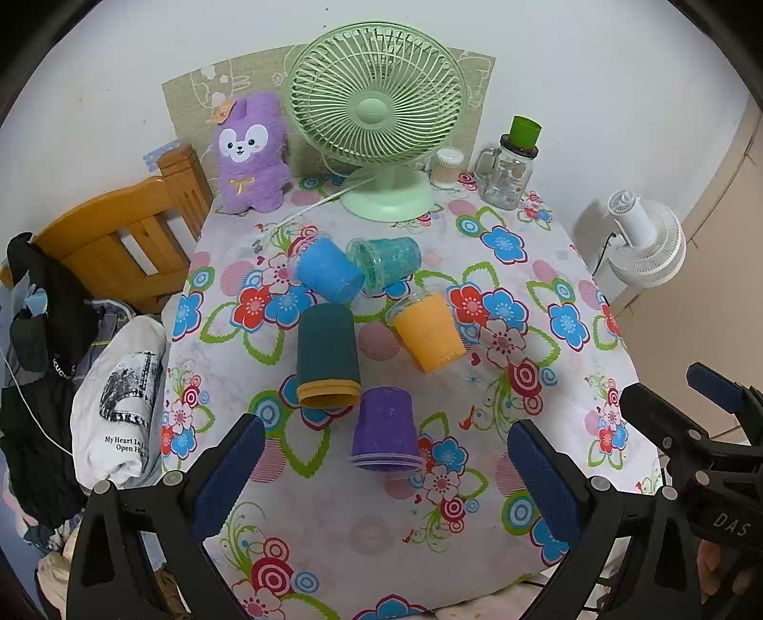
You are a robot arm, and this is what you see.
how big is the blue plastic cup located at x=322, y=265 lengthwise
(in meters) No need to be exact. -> 0.09 meters
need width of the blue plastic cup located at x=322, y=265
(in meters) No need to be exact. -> 0.06 meters
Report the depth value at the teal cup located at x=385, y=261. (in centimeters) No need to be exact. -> 35 centimeters
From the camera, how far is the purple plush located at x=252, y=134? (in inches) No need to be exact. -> 14 inches
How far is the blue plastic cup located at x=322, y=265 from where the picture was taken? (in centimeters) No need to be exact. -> 34 centimeters
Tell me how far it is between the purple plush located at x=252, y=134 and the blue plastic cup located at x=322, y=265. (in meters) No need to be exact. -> 0.28 meters
